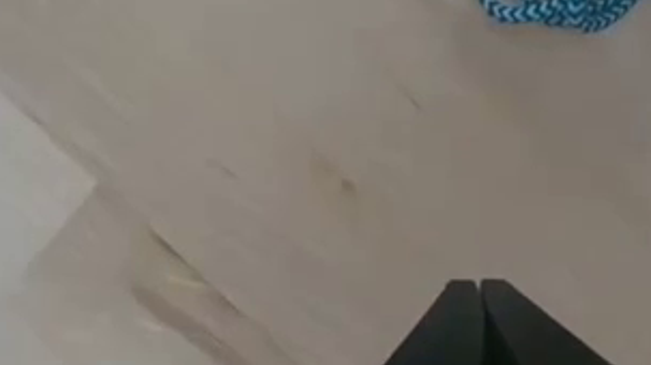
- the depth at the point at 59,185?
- 7.5 in.
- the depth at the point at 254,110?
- 6.9 in.
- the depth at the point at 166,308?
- 7.6 in.
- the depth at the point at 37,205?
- 7.6 in.
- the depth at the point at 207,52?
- 6.9 in.
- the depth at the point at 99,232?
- 7.5 in.
